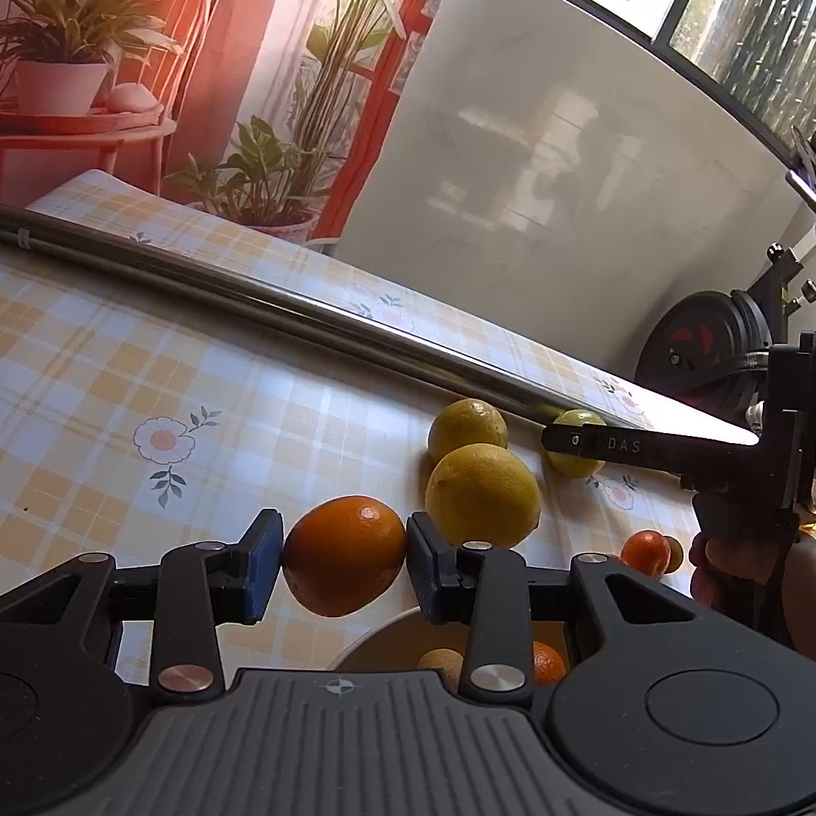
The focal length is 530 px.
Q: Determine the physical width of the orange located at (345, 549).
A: Maybe 3.6 centimeters.
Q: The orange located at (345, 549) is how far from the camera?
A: It's 13.4 centimeters away.
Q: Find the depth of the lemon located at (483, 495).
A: I'd say 24.2 centimeters.
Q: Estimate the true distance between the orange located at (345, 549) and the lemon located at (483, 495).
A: ~12.7 centimeters
